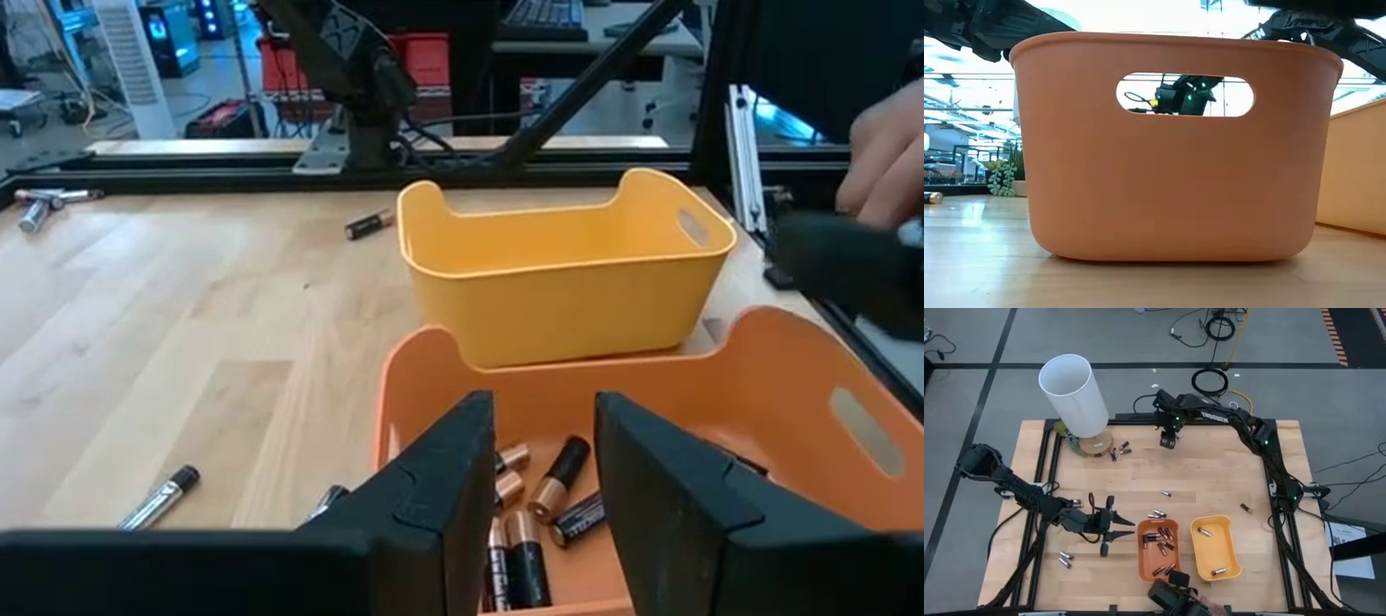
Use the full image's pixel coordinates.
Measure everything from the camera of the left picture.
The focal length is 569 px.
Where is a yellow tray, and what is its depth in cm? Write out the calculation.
Pixel: (552, 284)
Endpoints: (411, 278), (726, 257)
Size in the image = sqrt((726 - 411)^2 + (278 - 257)^2) = 316 px
Physical size: about 18.1 cm
Distance from the camera = focal length * physical size / size in the image = 569 * 18.1 / 316 = 32.6 cm
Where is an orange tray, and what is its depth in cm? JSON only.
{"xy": [779, 408], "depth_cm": 28.3}
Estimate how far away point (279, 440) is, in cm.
31.1
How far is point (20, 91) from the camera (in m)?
3.51
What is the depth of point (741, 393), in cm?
29.7
